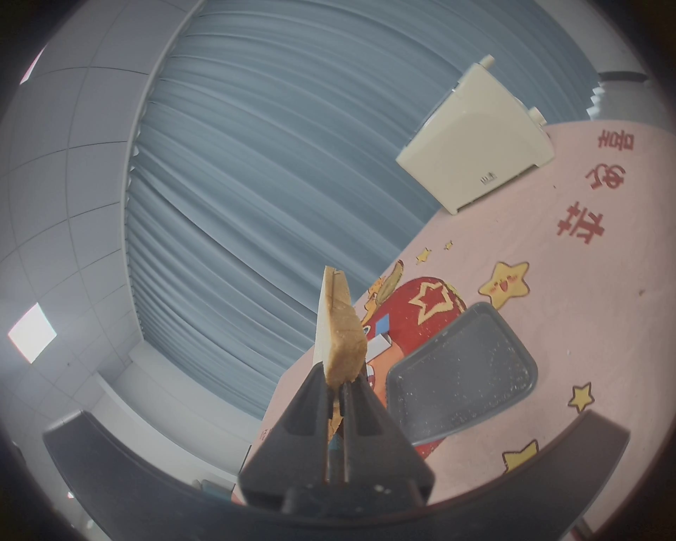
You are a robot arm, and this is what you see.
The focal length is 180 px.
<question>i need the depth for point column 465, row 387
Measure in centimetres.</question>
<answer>12.3 centimetres.</answer>
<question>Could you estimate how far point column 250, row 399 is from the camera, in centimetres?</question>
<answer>220.6 centimetres.</answer>
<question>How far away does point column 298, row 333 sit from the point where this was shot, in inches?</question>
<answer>51.4 inches.</answer>
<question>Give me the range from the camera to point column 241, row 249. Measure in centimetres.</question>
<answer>106.9 centimetres.</answer>
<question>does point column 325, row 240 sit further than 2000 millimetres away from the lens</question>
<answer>No.</answer>
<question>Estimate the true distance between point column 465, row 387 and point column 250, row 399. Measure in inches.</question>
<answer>122.4 inches.</answer>
